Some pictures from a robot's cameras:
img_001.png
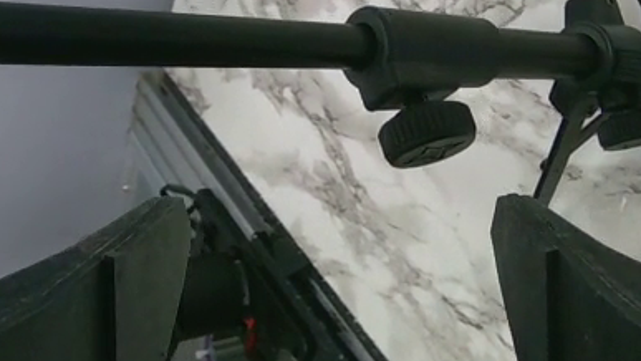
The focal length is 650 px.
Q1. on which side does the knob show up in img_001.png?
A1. Right.

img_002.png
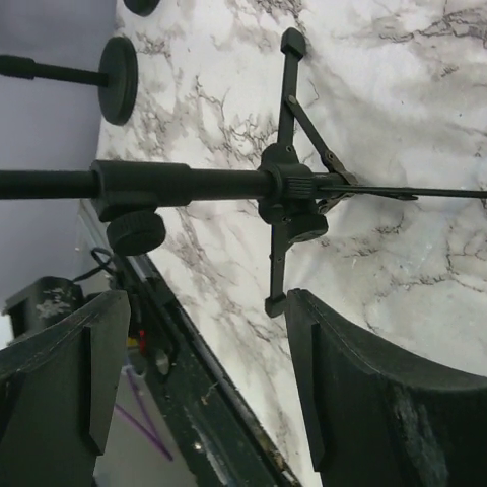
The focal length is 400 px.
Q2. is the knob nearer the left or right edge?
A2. Left.

